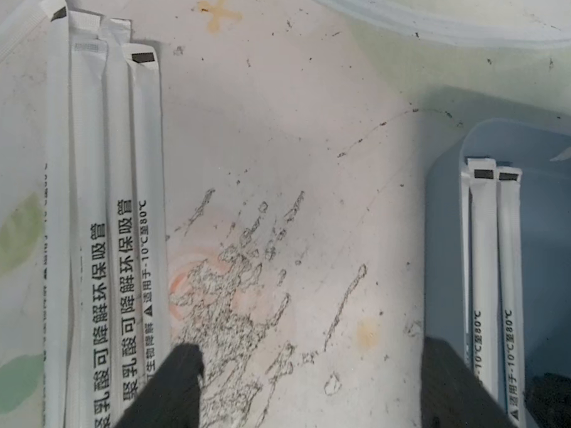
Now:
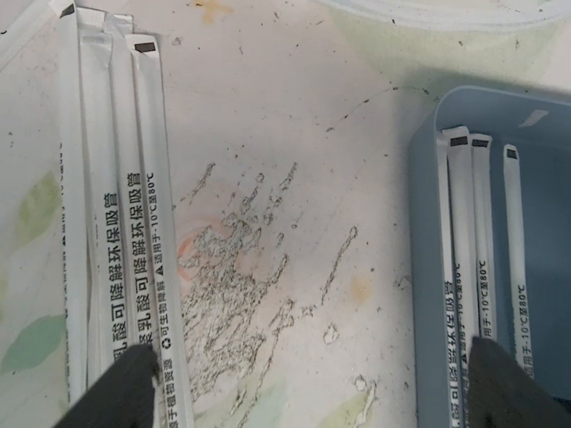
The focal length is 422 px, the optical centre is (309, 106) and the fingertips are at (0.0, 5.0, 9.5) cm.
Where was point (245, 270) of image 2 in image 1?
[242, 310]
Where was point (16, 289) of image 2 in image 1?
out of view
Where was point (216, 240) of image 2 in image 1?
[212, 275]
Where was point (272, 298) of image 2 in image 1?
[270, 342]
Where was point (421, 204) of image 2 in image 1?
[440, 243]
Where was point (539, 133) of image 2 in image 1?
out of view
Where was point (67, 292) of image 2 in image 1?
[46, 332]
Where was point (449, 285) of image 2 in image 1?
[468, 335]
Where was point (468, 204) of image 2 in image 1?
[492, 245]
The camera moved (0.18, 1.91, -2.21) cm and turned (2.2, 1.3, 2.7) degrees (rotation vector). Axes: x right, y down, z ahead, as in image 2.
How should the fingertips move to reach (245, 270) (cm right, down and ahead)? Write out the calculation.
Same point in image 1: (242, 310)
Lens distortion: small
With the camera's turn undone = (242, 310) rotated by (-2.2, -1.3, -2.7) degrees = (241, 334)
Parallax in y = 334 - 270 = 64 px
Pixels from centre = 334 - 106 = 228 px
Depth = (focal length * move down - pixels from centre * move ahead) / parallax = (422 * 1.91 - 228 * (-2.21)) / 64 = (806.02 - (-503.88)) / 64 = 1309.9 / 64 = 20.5 cm
Right of the camera: about -3.1 cm
Down from the camera: about 7.4 cm
From the fingertips = (right, down, depth) - fingertips = (-3.1, 7.4, 20.5) - (0.0, 5.0, 9.5) = (-3.1, 2.4, 11.0) cm
Between the fingers? no
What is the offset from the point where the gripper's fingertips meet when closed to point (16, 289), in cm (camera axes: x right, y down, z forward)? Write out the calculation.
Same point in image 1: out of view, so can't triangulate
Estimated depth: about 18.3 cm
Right of the camera: about -12.7 cm
Down from the camera: about 7.4 cm
From the fingertips = (right, down, depth) - fingertips = (-12.7, 7.4, 18.3) - (0.0, 5.0, 9.5) = (-12.7, 2.4, 8.8) cm
Between the fingers? no
